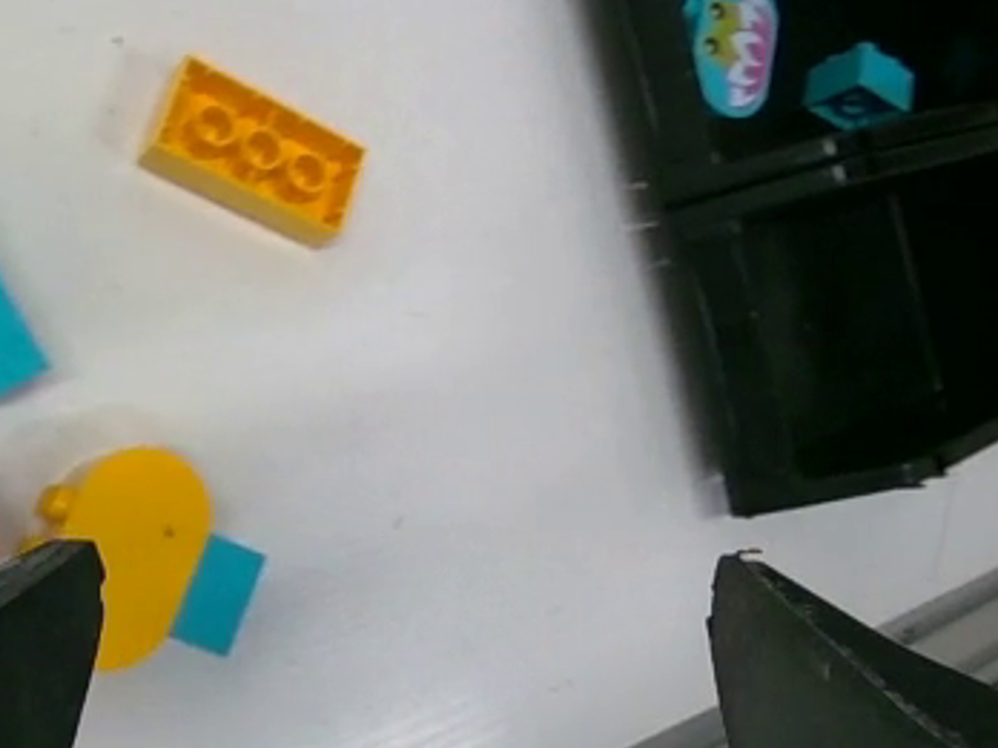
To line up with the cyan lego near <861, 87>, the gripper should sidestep right.
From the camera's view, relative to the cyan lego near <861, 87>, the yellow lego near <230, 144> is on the left.
